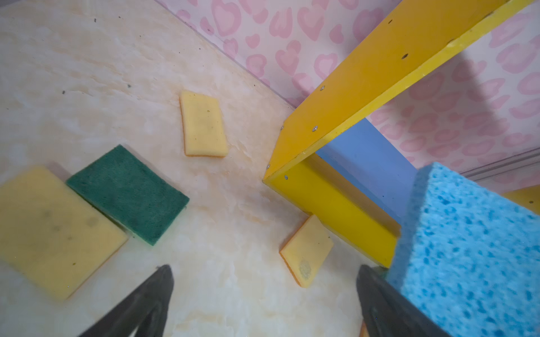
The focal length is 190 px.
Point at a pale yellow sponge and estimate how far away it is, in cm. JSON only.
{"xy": [205, 139], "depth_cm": 32.4}
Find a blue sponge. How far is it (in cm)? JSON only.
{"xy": [465, 267], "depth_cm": 11.2}
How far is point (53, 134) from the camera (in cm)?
23.2
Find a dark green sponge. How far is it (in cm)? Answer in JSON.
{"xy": [117, 183], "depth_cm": 23.0}
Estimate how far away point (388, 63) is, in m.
0.22
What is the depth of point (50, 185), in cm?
19.7
